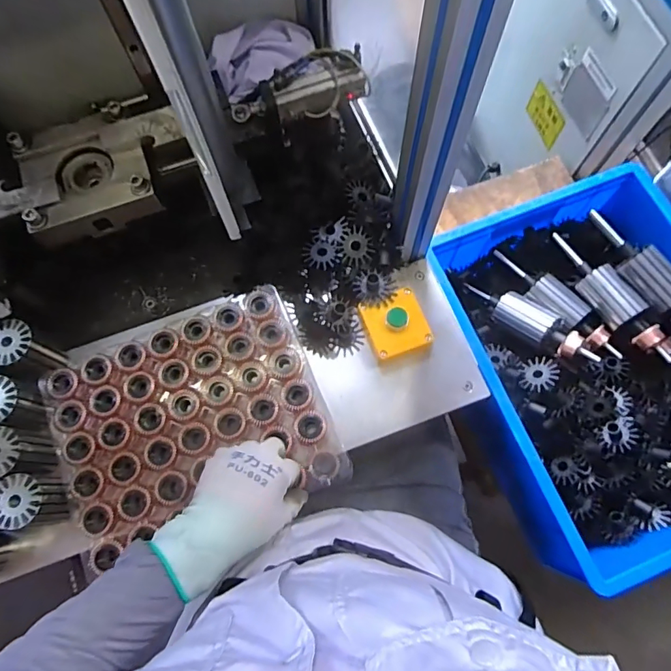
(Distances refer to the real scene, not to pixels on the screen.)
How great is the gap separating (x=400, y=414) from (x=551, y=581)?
113.1cm

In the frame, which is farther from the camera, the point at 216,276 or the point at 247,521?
the point at 216,276

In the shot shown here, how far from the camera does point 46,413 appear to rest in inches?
22.66

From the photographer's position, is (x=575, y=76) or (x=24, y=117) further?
(x=575, y=76)

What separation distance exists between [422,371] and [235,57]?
50.4 centimetres

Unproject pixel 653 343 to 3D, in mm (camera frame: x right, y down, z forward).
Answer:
(416, 10, 633)

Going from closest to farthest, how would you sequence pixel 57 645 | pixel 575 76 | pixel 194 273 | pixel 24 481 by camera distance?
pixel 57 645, pixel 24 481, pixel 194 273, pixel 575 76

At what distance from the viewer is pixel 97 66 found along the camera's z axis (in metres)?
0.782

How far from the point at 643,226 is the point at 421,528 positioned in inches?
22.09

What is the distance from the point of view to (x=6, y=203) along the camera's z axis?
548 millimetres

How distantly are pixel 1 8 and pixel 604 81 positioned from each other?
2.835 feet

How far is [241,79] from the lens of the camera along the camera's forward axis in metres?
0.683

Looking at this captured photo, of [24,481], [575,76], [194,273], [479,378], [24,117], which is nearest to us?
[24,481]

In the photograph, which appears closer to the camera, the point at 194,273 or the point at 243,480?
the point at 243,480

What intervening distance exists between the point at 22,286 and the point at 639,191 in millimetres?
847

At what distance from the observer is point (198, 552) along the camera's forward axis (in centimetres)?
40.3

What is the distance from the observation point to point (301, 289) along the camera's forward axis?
63.6cm

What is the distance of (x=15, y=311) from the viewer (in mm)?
577

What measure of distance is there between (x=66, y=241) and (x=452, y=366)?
0.488 metres

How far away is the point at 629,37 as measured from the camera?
69.2 cm

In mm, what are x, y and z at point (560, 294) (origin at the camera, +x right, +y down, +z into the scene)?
(327, -59, 704)

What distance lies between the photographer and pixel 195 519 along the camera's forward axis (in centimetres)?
43.0

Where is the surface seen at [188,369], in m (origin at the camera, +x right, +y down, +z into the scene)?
(-0.175, 0.040, 0.579)
